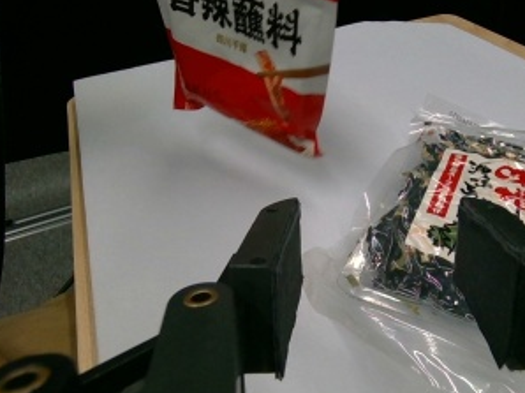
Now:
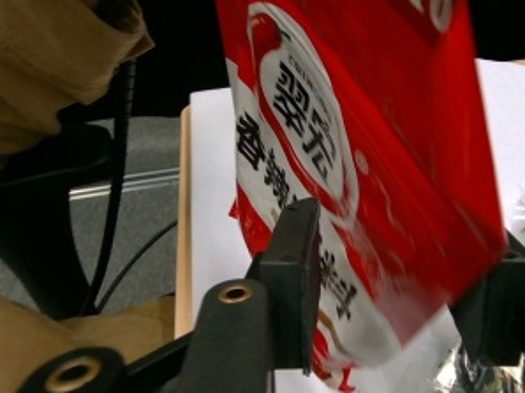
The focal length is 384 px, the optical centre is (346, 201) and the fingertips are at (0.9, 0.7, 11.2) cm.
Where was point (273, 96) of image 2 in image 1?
out of view
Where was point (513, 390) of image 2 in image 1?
[420, 260]
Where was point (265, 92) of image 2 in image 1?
out of view
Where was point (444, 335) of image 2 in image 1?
[352, 230]
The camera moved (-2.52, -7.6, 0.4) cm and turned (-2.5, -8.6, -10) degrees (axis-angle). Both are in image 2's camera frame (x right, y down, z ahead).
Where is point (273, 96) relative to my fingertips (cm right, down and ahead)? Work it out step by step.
Same point in image 1: out of view, so can't triangulate
Depth ≈ 12.5 cm
Right of the camera = (x - centre x) · depth / focal length = (273 - 346) · 12.5 / 384 = -2.4 cm
Down from the camera = (y - centre y) · depth / focal length = (96 - 201) · 12.5 / 384 = -3.4 cm
Offset = (right, down, depth) - fingertips = (-2.4, -3.4, 12.5) - (0.9, 0.7, 11.2) = (-3.3, -4.1, 1.3) cm
Between the fingers? no
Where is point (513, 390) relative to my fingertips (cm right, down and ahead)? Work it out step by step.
Same point in image 1: (420, 260)
Lens distortion: small
Corrected for the turn = (420, 260) rotated by (2.5, 8.6, 10) degrees = (471, 262)
Parallax in y = 262 - 390 = -128 px
Pixels from centre = 262 - 201 = 61 px
Depth = (focal length · move down - pixels from centre · move ahead) / parallax = (384 · (-7.6) - 61 · 0.4) / (-128) = (-2918.4 - 24.4) / (-128) = -2942.8 / (-128) = 23.0 cm
Right of the camera = (x - centre x) · depth / focal length = (513 - 346) · 23.0 / 384 = 10.0 cm
Down from the camera = (y - centre y) · depth / focal length = (390 - 201) · 23.0 / 384 = 11.3 cm
Offset = (right, down, depth) - fingertips = (10.0, 11.3, 23.0) - (0.9, 0.7, 11.2) = (9.1, 10.6, 11.8) cm
Between the fingers? no
